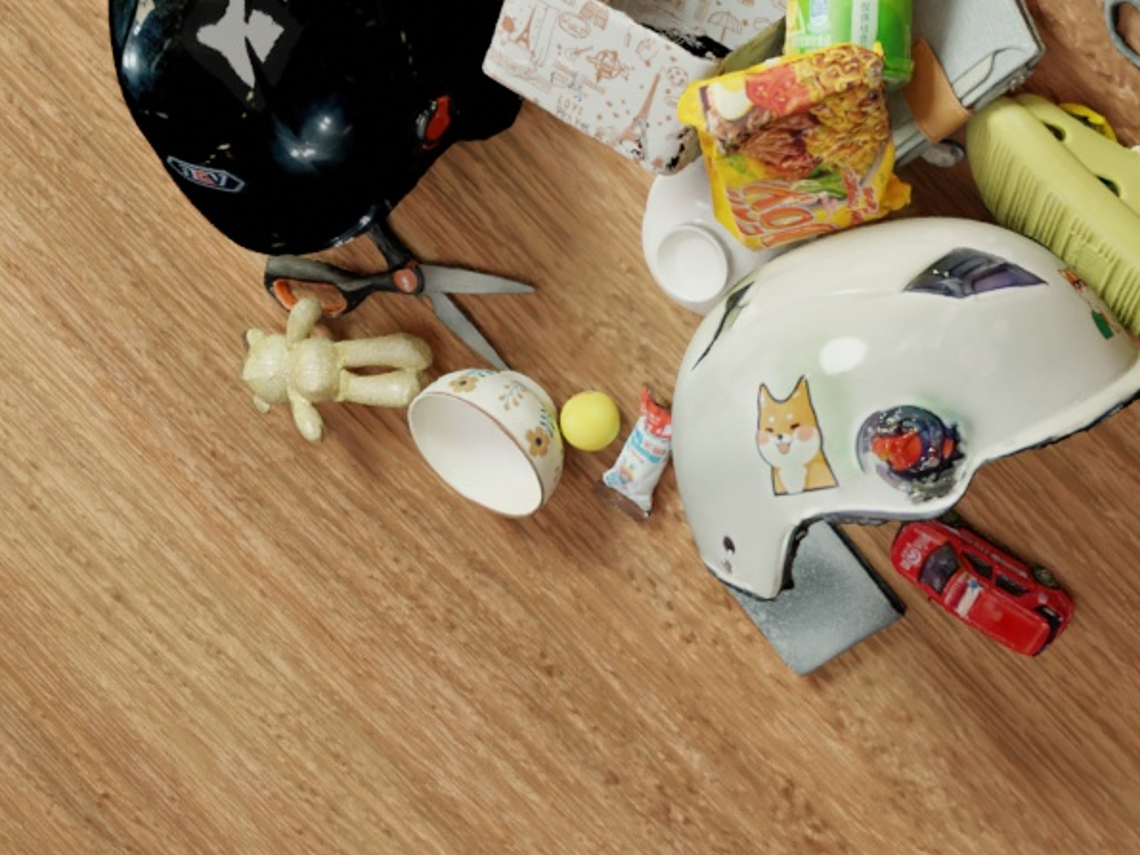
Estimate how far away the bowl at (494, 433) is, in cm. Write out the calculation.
Edges: (412, 440), (563, 441)
Actual span ≈ 10.3 cm
Span in pixels = sqrt((563 - 412)^2 + (441 - 440)^2) = 151 px
Focal length ≈ 1760 px
Distance from the camera = focal length * actual span / span in pixels = 1760 * 10.3 / 151 = 120.1 cm
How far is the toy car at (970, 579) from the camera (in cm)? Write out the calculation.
Edges: (897, 532), (1062, 631)
Actual span ≈ 12.1 cm
Span in pixels = sqrt((1062 - 897)^2 + (631 - 532)^2) = 192 px
Distance from the camera = focal length * actual span / span in pixels = 1760 * 12.1 / 192 = 110.9 cm
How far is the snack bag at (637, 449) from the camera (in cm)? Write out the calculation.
Edges: (668, 406), (619, 510)
Actual span ≈ 7.8 cm
Span in pixels = sqrt((668 - 619)^2 + (510 - 406)^2) = 115 px
Distance from the camera = focal length * actual span / span in pixels = 1760 * 7.8 / 115 = 119.4 cm
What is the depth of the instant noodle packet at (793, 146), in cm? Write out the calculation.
Edges: (679, 120), (885, 65)
Actual span ≈ 11.2 cm
Span in pixels = sqrt((885 - 679)^2 + (120 - 65)^2) = 213 px
Distance from the camera = focal length * actual span / span in pixels = 1760 * 11.2 / 213 = 92.5 cm
